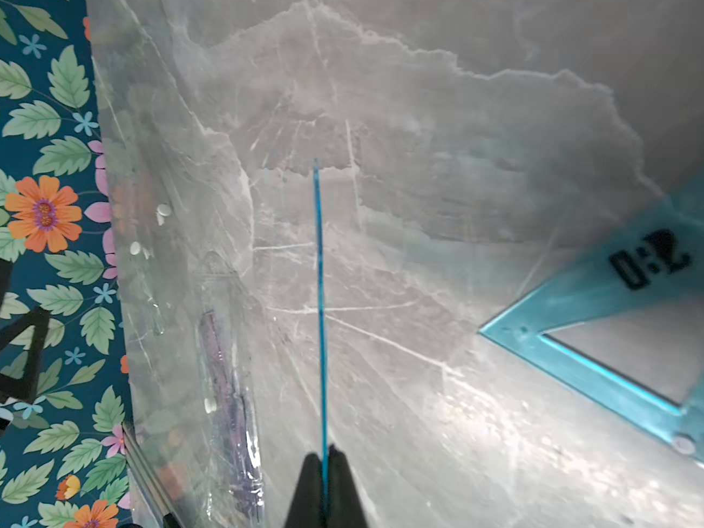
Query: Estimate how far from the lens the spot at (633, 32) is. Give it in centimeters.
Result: The depth is 10.7 centimeters.
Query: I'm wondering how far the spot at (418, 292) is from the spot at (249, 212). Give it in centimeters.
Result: roughly 13.7 centimeters
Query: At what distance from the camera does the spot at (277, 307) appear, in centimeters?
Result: The spot at (277, 307) sits about 23.6 centimeters away.
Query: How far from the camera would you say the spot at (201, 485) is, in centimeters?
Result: About 37.6 centimeters.
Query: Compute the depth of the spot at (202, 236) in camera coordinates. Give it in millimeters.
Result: It's about 298 millimeters away.
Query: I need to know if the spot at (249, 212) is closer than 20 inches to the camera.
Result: yes
